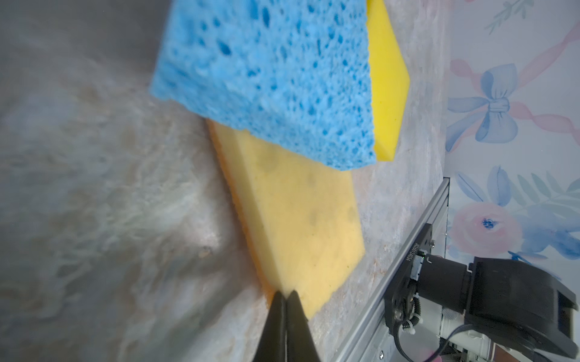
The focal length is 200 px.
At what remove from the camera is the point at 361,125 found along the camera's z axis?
84 millimetres

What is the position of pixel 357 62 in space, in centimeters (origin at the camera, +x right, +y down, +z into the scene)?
(2.9, -4.7, 8.2)

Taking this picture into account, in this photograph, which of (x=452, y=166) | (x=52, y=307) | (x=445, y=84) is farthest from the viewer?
(x=452, y=166)

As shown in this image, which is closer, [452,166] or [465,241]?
[452,166]

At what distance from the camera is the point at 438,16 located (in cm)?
30.6

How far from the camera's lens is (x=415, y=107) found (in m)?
0.28

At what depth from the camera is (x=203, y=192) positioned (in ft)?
0.29

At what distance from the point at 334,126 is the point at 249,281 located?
3.36 inches

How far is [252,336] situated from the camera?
11.5 cm

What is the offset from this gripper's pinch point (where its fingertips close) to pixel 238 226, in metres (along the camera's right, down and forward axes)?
(-0.023, -0.032, 0.007)

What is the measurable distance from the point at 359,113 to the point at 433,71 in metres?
0.34

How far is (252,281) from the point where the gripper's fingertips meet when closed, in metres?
0.02

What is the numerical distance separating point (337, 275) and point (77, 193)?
4.58 inches

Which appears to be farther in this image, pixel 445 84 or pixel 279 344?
pixel 445 84

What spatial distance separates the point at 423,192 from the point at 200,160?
0.38 m

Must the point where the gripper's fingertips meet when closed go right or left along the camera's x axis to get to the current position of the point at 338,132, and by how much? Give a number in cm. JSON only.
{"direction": "right", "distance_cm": 2.0}

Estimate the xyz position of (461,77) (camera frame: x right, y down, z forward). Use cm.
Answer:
(38.5, -22.2, 44.3)

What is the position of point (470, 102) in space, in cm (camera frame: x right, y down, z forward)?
(40.6, -17.3, 44.5)

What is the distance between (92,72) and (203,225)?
0.06 meters

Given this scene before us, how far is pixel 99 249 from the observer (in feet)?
0.22

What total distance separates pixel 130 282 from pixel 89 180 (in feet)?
0.12

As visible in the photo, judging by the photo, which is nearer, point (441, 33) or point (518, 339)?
point (518, 339)

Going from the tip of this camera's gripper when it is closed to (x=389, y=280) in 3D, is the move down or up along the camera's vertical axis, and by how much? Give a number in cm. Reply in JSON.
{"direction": "down", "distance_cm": 6.5}

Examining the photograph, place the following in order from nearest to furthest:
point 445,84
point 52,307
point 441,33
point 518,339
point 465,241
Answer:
point 52,307, point 518,339, point 441,33, point 445,84, point 465,241

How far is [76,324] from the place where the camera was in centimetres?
6.4

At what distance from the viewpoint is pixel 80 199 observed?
0.203 ft

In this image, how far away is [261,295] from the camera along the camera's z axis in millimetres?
116
